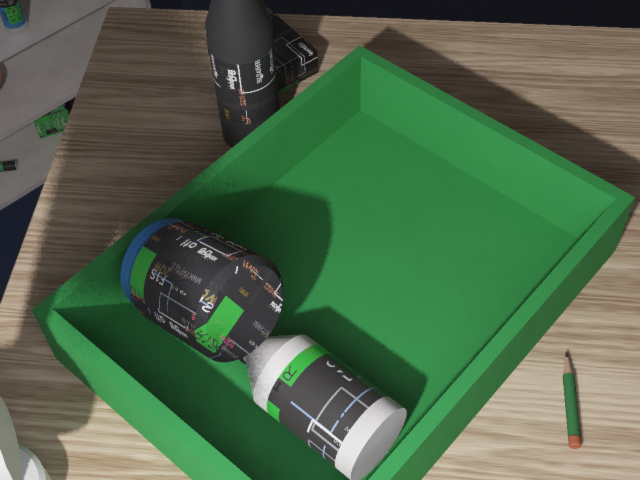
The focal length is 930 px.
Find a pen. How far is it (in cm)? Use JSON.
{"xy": [571, 406], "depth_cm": 73.9}
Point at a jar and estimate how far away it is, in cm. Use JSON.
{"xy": [202, 288], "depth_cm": 66.6}
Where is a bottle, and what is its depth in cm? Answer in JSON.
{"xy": [324, 402], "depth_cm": 68.3}
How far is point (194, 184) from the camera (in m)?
0.805
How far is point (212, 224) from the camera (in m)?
0.849
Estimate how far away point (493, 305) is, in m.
0.806
